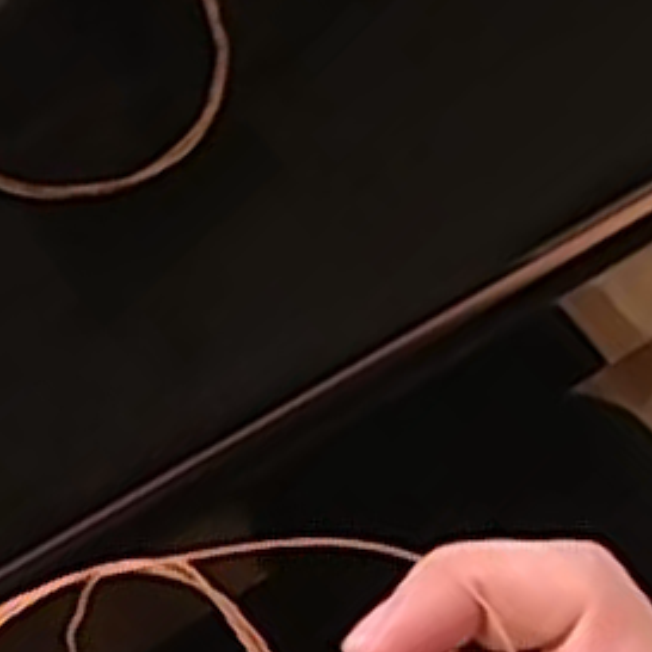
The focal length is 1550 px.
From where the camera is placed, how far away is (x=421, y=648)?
25.5cm

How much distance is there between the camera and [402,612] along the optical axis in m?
0.254

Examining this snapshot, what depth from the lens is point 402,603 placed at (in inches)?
10.03

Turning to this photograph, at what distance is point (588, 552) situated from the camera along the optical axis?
0.260 m

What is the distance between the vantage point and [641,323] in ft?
3.974

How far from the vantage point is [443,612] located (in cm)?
25.3
